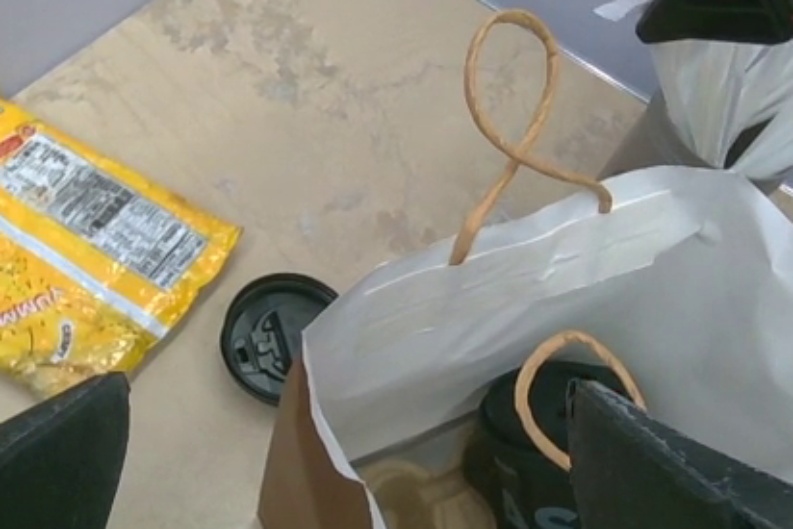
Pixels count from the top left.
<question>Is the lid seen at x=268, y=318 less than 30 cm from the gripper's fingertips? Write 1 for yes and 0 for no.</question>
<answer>0</answer>
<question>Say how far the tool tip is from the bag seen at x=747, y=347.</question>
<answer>25.4 cm</answer>
